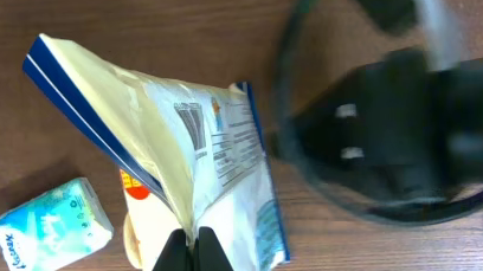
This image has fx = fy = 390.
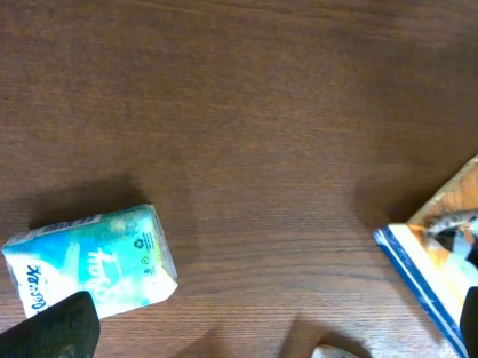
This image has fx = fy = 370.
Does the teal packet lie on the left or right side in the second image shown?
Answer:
Left.
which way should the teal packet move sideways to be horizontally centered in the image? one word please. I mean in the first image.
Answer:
Right.
